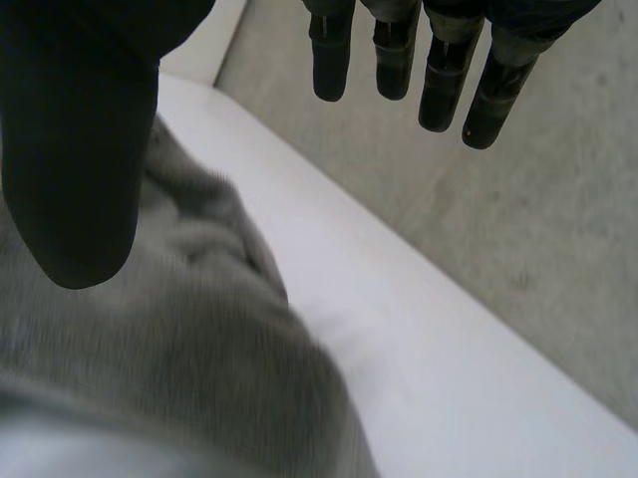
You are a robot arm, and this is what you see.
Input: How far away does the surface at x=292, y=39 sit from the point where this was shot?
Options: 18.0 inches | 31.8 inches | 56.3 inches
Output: 31.8 inches
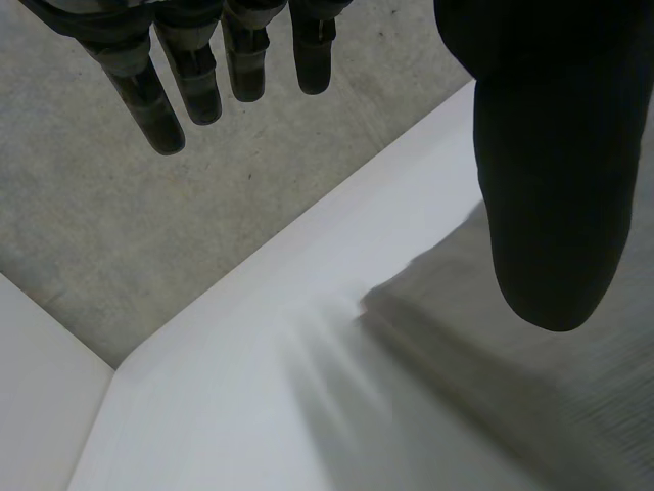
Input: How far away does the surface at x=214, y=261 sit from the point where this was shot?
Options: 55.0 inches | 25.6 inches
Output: 25.6 inches
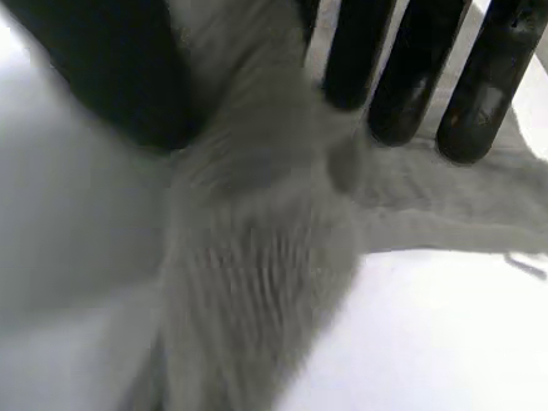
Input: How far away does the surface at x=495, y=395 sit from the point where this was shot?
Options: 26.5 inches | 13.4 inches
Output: 13.4 inches
